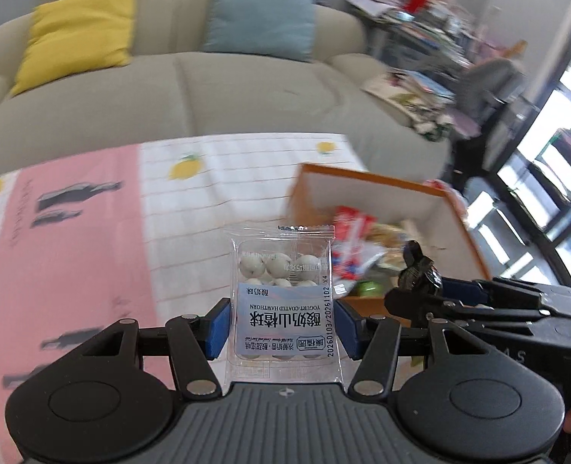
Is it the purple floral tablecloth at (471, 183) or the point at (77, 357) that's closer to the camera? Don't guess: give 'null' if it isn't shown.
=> null
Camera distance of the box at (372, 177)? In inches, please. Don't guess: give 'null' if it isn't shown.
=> Approx. 16.7 inches.
